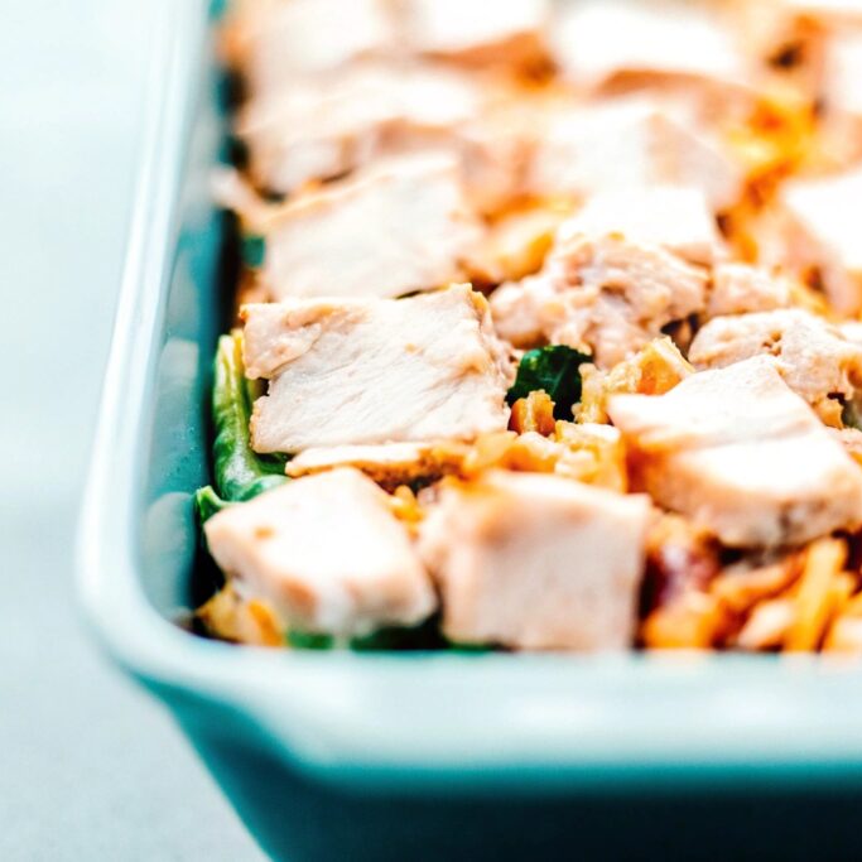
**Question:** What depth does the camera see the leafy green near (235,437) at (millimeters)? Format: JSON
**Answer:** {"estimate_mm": 218}

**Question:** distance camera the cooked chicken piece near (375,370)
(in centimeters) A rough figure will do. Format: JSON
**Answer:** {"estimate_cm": 22}

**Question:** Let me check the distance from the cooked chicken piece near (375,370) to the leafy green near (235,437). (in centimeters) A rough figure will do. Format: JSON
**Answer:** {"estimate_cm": 2}

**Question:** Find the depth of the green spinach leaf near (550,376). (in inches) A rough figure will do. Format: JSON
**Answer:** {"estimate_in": 9}

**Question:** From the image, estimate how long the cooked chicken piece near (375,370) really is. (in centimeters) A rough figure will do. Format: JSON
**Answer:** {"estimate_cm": 3}

